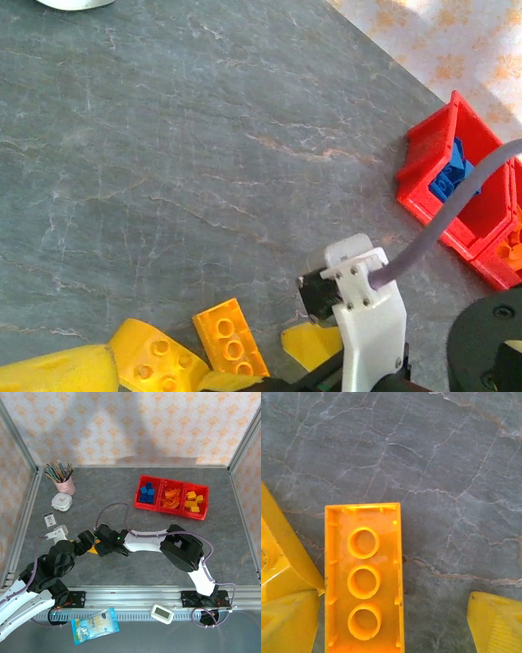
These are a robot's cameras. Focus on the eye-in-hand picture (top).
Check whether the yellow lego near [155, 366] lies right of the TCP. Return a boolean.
false
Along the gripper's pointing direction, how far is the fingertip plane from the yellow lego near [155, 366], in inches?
The yellow lego near [155, 366] is 3.6 in ahead.
